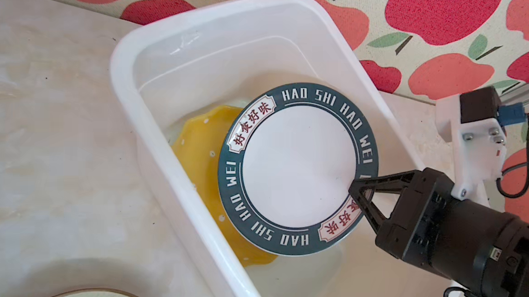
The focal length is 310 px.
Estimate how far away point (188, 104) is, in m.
0.356
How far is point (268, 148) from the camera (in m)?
0.307
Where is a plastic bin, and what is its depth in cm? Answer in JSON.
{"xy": [124, 74], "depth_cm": 21.1}
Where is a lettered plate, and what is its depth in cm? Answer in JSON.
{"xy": [295, 172], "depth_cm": 31.5}
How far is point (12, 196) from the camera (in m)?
0.301
